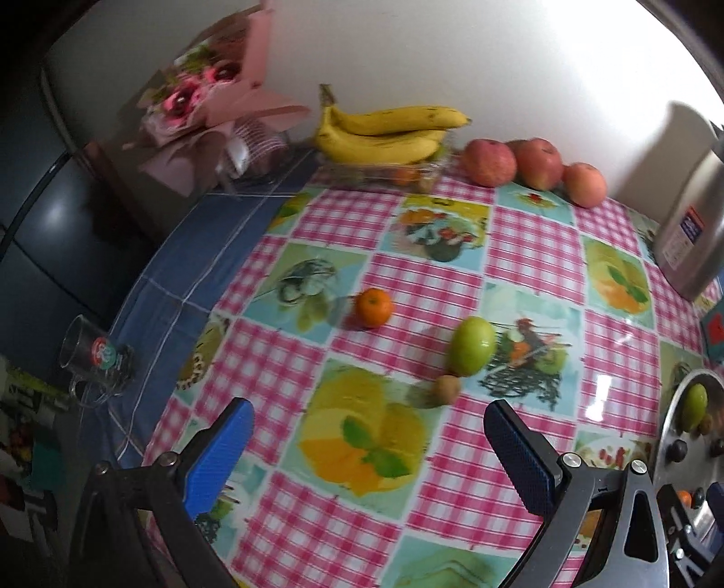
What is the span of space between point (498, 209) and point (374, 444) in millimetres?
312

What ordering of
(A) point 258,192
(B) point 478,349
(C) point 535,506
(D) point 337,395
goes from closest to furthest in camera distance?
(C) point 535,506 → (B) point 478,349 → (D) point 337,395 → (A) point 258,192

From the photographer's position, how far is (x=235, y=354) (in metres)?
0.279

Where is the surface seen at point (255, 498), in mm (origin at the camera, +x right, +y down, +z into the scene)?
(-102, 165, 201)

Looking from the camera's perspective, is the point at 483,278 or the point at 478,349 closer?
the point at 478,349

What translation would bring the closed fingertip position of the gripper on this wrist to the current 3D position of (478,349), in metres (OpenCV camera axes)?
(0.088, -0.011, 0.073)

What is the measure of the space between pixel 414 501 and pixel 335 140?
1.371 feet

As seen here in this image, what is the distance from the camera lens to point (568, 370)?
0.683ft

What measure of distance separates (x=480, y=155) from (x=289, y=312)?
313 millimetres

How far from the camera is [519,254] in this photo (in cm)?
27.3

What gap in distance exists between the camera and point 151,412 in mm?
260

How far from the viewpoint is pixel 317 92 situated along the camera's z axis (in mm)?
363

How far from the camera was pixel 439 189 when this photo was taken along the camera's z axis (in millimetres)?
349

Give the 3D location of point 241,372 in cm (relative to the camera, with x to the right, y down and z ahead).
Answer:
(-13.1, 5.6, 26.7)

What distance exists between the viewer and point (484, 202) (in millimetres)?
322

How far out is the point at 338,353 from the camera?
0.259 m

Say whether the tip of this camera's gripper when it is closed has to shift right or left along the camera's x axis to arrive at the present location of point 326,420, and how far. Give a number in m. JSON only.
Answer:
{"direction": "left", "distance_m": 0.035}

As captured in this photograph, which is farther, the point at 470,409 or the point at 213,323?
the point at 213,323

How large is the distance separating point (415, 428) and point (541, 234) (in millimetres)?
268

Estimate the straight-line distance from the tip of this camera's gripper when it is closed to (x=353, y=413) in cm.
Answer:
11.1

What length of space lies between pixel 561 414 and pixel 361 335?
0.204m

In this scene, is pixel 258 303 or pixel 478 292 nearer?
pixel 478 292

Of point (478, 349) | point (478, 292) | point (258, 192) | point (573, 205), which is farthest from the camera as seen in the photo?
point (258, 192)

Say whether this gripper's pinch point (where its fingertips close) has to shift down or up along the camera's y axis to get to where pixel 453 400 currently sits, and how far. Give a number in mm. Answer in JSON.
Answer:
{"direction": "down", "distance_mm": 31}

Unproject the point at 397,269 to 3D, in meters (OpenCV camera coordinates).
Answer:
(0.032, -0.053, 0.294)

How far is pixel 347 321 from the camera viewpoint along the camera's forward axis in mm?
274

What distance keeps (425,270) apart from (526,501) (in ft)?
0.808
